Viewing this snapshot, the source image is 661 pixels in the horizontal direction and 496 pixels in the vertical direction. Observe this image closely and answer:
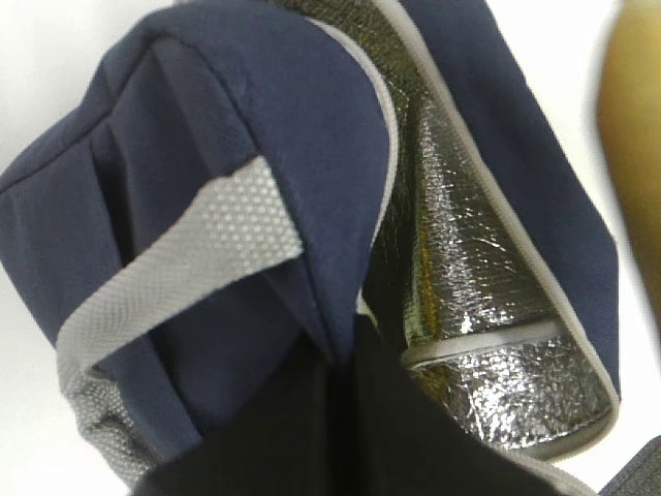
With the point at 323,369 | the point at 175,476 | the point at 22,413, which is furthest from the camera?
the point at 22,413

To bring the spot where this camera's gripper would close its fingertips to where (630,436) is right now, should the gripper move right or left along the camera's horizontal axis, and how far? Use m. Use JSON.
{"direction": "right", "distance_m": 0.209}

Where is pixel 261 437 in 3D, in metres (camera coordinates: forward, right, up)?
(0.068, -0.009, -0.028)

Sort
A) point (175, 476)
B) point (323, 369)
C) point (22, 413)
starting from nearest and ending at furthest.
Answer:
point (175, 476) → point (323, 369) → point (22, 413)

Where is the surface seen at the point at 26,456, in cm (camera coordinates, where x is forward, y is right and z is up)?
(26.7, -15.9, -11.8)

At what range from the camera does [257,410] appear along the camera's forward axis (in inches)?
3.00

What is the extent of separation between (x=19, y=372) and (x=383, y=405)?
26.7 cm

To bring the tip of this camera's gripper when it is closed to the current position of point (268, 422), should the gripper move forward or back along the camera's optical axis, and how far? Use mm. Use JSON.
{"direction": "back", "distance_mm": 48}

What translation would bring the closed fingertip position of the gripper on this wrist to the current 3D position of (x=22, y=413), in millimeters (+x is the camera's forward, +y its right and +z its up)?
(150, -165, -65)

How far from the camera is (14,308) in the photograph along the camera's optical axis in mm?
280

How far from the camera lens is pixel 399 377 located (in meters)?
0.088

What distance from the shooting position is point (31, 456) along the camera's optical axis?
0.268 metres

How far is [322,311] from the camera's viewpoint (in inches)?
3.83

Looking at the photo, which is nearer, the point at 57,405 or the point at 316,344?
the point at 316,344

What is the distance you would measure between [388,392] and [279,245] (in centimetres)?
3.3

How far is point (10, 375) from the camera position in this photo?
273 millimetres

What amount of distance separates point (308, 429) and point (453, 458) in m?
0.020

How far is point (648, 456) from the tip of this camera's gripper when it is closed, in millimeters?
352

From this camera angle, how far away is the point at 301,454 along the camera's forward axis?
6.4 cm

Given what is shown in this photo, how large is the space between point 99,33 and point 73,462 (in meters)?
0.249

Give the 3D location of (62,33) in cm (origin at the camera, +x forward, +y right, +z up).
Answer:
(31.1, -16.2, 12.0)

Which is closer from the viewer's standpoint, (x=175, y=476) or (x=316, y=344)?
(x=175, y=476)

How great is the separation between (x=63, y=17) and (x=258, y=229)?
0.295 meters

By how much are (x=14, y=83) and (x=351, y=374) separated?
1.004 ft

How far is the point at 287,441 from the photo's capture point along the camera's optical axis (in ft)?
0.220

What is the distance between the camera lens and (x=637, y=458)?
1.179 feet
